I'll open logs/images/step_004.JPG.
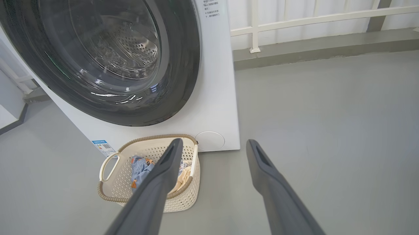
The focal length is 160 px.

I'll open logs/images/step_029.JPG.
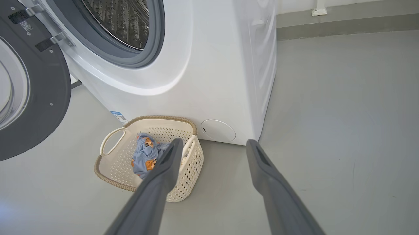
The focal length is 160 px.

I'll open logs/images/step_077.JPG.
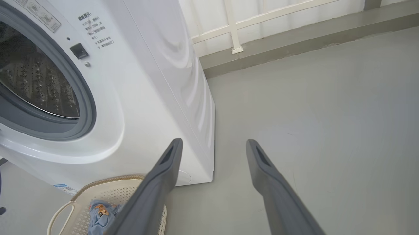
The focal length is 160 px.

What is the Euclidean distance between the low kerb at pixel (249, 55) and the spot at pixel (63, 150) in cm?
92.3

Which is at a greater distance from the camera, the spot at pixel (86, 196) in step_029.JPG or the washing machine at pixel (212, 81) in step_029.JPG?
spot at pixel (86, 196) in step_029.JPG

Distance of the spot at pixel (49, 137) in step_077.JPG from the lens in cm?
38.5

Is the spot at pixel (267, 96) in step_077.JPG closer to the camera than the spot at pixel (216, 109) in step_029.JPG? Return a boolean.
False

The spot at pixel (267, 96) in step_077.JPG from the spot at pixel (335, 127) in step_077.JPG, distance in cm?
28.7

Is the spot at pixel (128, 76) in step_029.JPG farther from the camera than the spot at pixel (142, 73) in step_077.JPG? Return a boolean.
True

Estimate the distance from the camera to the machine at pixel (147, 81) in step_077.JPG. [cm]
26.9

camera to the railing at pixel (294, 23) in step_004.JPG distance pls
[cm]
100.3

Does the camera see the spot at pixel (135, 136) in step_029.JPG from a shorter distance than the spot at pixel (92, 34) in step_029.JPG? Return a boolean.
False

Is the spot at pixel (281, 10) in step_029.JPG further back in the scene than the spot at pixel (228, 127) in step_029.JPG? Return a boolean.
True

